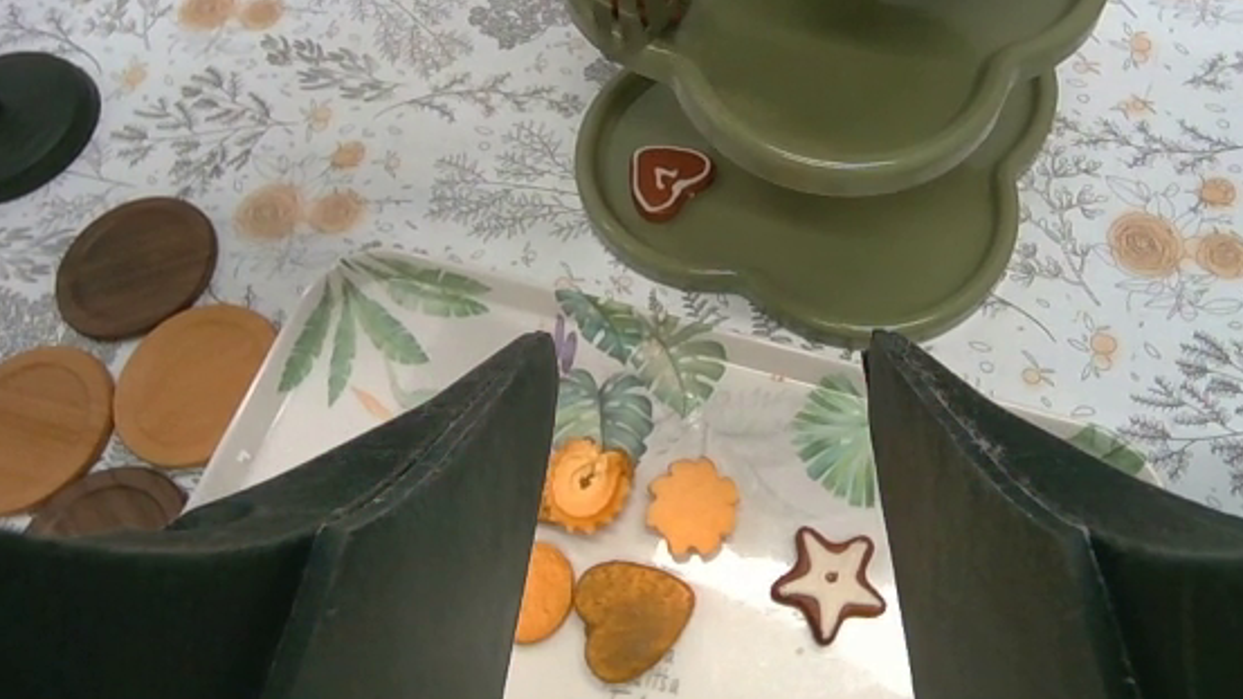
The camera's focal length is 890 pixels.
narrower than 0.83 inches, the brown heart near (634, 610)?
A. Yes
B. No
B

